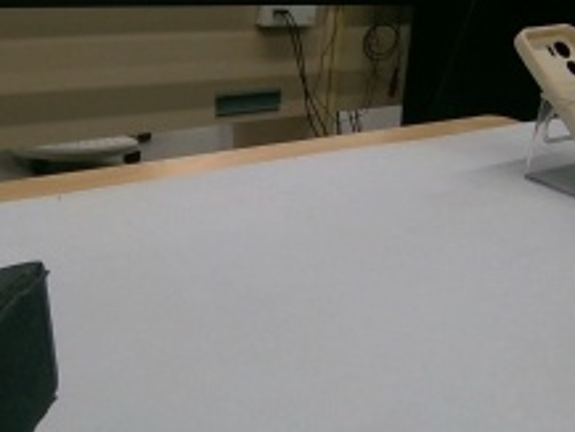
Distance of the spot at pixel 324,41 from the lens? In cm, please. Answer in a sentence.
By my estimate, the spot at pixel 324,41 is 170 cm from the camera.

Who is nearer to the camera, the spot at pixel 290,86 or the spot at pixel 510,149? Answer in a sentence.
When the spot at pixel 290,86 and the spot at pixel 510,149 are compared by distance to the camera, the closer is the spot at pixel 510,149.

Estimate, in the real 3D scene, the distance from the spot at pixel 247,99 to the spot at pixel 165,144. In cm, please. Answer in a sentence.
The spot at pixel 247,99 and the spot at pixel 165,144 are 69 cm apart.

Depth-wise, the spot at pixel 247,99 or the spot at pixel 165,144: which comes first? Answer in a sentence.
Between the spot at pixel 247,99 and the spot at pixel 165,144, the one that comes first in depth is the spot at pixel 247,99.

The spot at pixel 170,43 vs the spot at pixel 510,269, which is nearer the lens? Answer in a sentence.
The spot at pixel 170,43 and the spot at pixel 510,269 differ in depth, and the closer of them is the spot at pixel 510,269.

